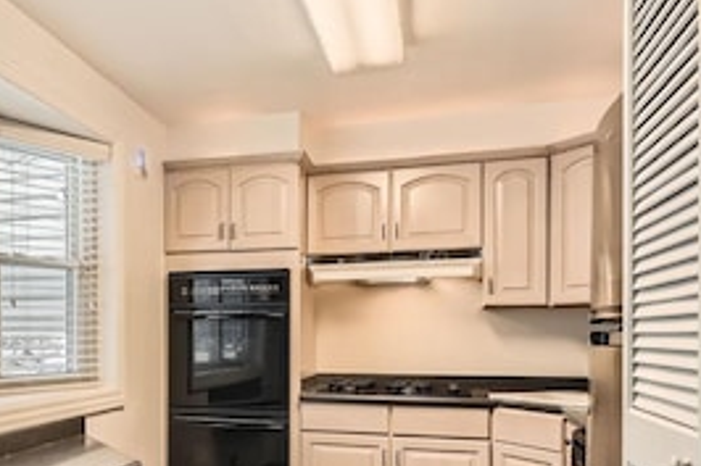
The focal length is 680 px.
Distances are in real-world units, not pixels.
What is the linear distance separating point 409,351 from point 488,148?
3.97ft

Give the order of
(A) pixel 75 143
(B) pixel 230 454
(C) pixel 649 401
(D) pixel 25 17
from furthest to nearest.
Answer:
(B) pixel 230 454 → (A) pixel 75 143 → (D) pixel 25 17 → (C) pixel 649 401

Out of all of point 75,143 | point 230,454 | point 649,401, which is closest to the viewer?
point 649,401

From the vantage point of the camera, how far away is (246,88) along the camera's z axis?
3344 millimetres

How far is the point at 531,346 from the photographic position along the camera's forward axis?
13.4 feet

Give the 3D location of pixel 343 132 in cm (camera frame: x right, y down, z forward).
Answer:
(-9, -55, 408)

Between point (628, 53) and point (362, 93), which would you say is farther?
point (362, 93)

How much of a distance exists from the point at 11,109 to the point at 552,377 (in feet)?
10.3

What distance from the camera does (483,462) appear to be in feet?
11.1

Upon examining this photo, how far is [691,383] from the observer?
1.09 metres

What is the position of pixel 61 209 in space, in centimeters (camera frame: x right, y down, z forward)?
(-130, -11, 288)

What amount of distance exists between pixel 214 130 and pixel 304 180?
58 centimetres

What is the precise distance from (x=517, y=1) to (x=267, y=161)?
1.48 metres

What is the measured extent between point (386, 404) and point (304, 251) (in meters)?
0.94

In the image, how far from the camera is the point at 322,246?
395 centimetres

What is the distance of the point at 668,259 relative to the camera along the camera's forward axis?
3.95 ft

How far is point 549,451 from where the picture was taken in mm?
3200

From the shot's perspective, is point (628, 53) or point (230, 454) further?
point (230, 454)

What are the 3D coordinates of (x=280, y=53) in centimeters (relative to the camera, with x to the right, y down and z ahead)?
(-33, -74, 299)

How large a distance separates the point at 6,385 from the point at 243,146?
1871 millimetres

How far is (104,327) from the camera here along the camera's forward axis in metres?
2.97

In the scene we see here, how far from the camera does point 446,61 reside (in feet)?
10.7

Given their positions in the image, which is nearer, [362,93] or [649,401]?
[649,401]
